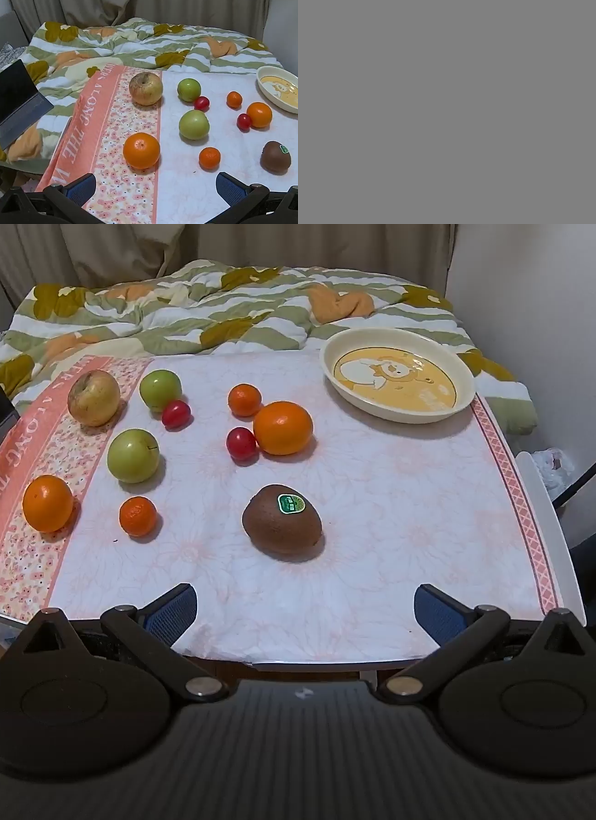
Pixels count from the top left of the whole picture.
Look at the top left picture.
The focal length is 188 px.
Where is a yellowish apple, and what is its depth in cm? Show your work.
Position in the image: (146, 88)
Endpoints: (128, 88), (163, 88)
Apparent span = 163 - 128 = 35 px
Actual span ≈ 7.0 cm
Depth = focal length * actual span / apparent span = 188 * 7.0 / 35 = 37.6 cm
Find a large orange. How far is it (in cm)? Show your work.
Position in the image: (141, 150)
Endpoints: (122, 151), (160, 151)
Apparent span = 160 - 122 = 38 px
Actual span ≈ 5.8 cm
Depth = focal length * actual span / apparent span = 188 * 5.8 / 38 = 28.7 cm
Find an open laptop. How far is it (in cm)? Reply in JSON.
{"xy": [13, 105], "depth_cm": 69.8}
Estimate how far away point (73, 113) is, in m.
0.352
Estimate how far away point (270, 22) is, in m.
1.095
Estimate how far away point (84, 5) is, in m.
1.121
